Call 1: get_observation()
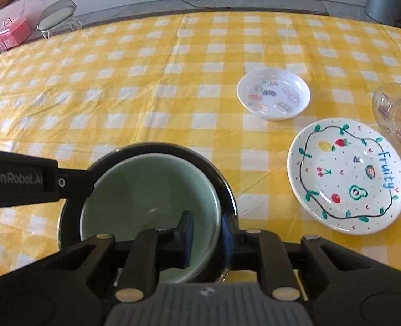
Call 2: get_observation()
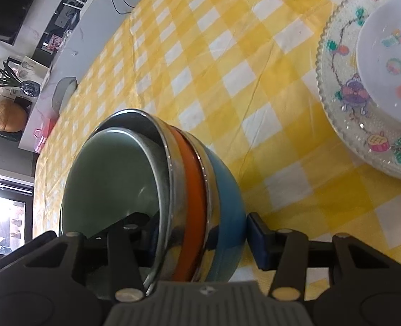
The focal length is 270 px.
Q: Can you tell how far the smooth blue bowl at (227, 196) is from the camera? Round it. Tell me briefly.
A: Looks like 12 centimetres.
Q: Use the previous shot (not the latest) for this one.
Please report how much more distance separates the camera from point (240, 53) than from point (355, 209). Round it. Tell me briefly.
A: 16 centimetres, approximately.
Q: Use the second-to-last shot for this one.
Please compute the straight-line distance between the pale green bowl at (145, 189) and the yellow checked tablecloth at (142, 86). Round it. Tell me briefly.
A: Best guess: 24 centimetres.
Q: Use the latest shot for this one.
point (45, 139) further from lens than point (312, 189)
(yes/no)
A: Yes.
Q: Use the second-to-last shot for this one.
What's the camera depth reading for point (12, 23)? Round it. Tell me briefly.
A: Point (12, 23) sits about 143 centimetres away.
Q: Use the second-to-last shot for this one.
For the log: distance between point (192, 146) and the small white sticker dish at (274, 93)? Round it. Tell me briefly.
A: Roughly 13 centimetres.
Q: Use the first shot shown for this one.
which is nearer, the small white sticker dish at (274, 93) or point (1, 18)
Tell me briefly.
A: The small white sticker dish at (274, 93), it seems.
